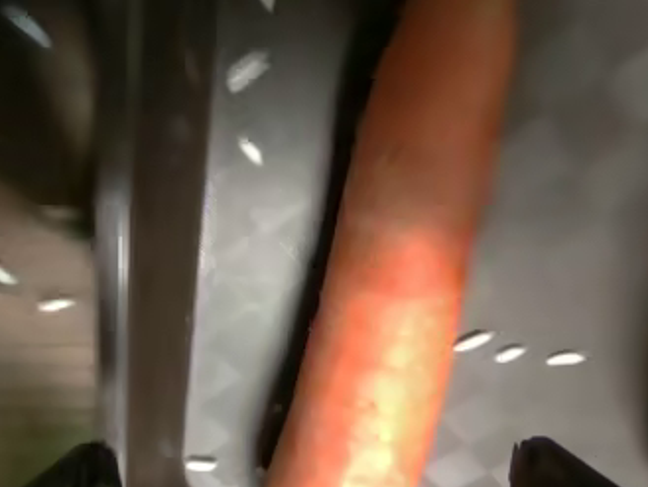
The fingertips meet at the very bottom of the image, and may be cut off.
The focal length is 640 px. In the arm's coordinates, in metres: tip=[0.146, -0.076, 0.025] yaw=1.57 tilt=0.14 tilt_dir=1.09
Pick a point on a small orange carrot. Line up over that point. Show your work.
Small orange carrot: pixel (394, 265)
Where the gripper would land: (295, 374)
Offset right in the image ≈ 0.015 m
Offset up in the image ≈ 0.025 m
Image right, in the arm's axes = (cos(yaw), sin(yaw)) = (cos(1.57), sin(1.57)) = (0.001, 1.000)
Image up, in the arm's axes = (-sin(yaw), cos(yaw)) = (-1.000, 0.001)
Move = offset right * image right + offset up * image up = 0.015 * (0.001, 1.000) + 0.025 * (-1.000, 0.001) = (-0.025, 0.015) m
New position = tip + move = (0.146, -0.076) + (-0.025, 0.015) = (0.121, -0.061) m
Distance to move = sqrt((-0.025)^2 + 0.015^2) = 0.029 m
Lined up already (within 0.02 m)? 0.029 >= 0.02, so no
